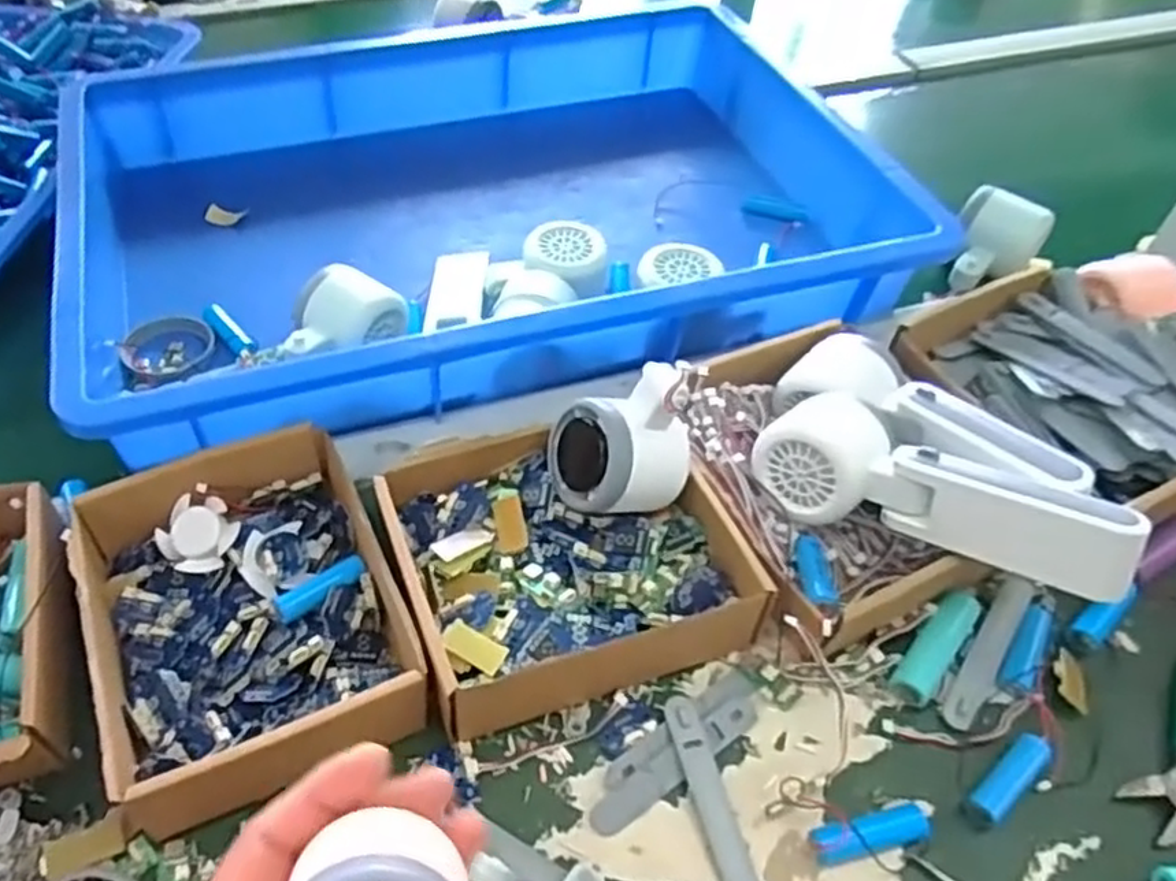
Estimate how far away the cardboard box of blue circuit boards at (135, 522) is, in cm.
43.0
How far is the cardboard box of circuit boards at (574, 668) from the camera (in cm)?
44.7
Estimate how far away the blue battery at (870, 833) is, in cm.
36.9
